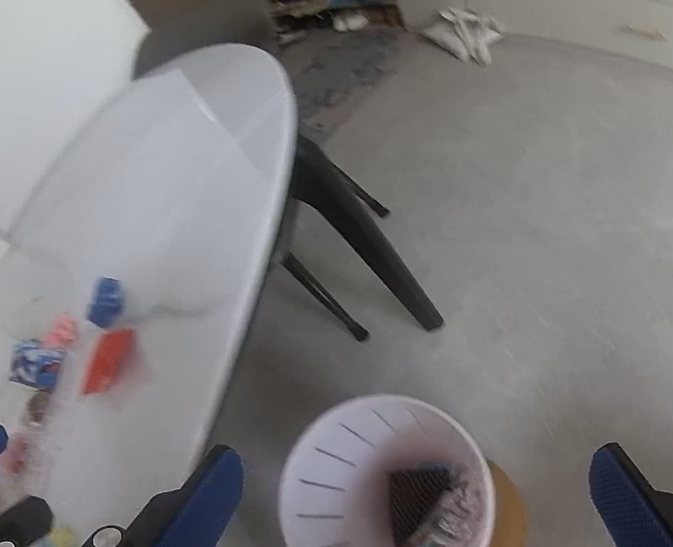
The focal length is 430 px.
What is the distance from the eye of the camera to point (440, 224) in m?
1.202

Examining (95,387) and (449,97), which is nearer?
(95,387)

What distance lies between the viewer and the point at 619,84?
121.2 cm

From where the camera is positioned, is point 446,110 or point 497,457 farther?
point 446,110

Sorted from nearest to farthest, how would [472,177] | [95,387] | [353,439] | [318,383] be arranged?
[95,387], [353,439], [318,383], [472,177]

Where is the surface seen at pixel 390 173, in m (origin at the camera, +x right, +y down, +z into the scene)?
(0.171, -0.334, 1.399)

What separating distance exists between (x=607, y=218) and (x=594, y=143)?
31.1 cm

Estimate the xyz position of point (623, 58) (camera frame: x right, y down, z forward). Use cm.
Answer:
(106.7, -91.1, 126.7)

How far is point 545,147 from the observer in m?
1.197

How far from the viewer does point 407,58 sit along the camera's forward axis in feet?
5.850

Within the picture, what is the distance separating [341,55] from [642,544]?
2.317m

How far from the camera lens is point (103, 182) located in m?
0.631

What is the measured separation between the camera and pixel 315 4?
2.158 m

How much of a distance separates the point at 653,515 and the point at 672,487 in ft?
2.971

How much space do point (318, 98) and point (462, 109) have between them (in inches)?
28.27

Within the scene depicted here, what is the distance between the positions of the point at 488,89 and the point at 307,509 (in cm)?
151.7

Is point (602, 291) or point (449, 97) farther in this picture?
point (449, 97)

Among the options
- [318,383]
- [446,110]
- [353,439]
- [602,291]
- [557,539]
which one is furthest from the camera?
[446,110]

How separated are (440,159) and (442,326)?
0.599m

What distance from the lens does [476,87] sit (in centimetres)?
148.0

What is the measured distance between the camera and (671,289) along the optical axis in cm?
80.8

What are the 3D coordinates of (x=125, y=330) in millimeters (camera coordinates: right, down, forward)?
(-203, 47, 371)

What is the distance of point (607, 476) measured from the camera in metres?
0.081
